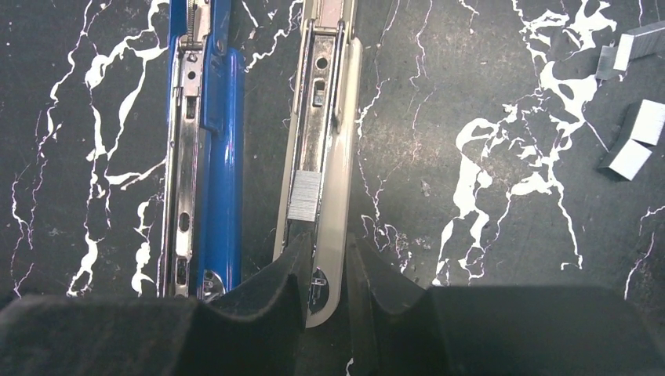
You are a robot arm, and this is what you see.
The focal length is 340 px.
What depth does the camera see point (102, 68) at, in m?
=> 0.197 m
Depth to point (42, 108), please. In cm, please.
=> 20.1 cm
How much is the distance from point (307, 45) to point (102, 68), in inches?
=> 5.1 in
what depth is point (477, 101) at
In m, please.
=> 0.174 m
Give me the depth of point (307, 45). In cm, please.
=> 15.7 cm
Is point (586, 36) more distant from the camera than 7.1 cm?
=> yep
